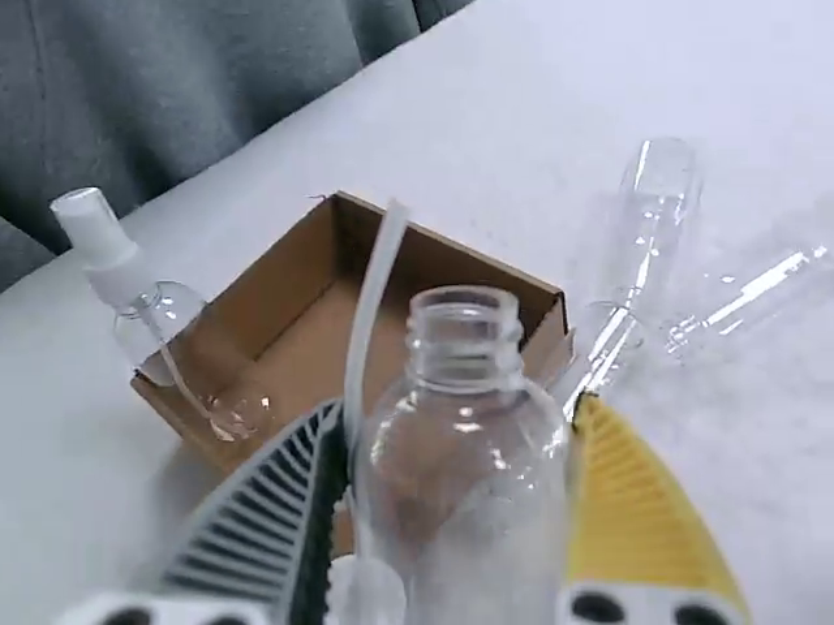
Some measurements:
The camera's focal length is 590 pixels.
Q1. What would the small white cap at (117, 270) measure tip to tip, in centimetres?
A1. The span of the small white cap at (117, 270) along its longest direction is 4.4 cm.

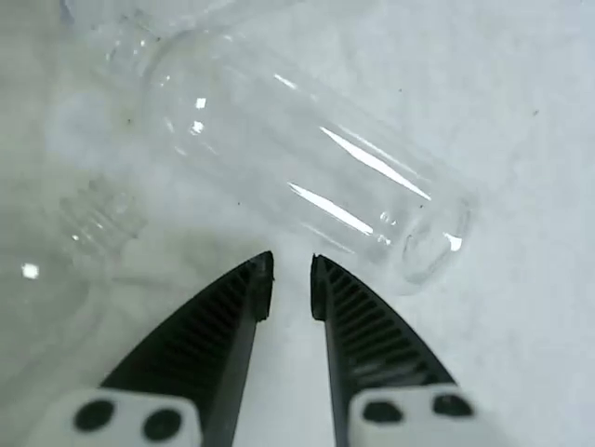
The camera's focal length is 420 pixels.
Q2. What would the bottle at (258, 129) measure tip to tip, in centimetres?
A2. The span of the bottle at (258, 129) along its longest direction is 15.2 cm.

